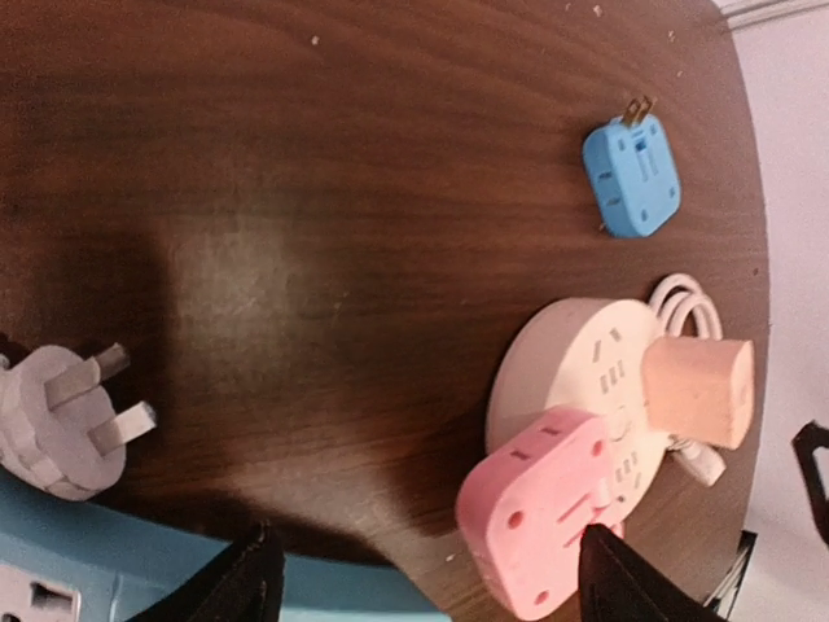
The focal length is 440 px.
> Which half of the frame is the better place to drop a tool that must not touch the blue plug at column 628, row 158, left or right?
left
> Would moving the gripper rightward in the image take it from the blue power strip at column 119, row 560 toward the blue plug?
yes
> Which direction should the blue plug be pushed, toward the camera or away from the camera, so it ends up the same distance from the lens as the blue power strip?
toward the camera
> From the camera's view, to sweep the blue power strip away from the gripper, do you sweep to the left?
yes
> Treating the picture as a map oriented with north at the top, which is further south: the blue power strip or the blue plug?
the blue power strip
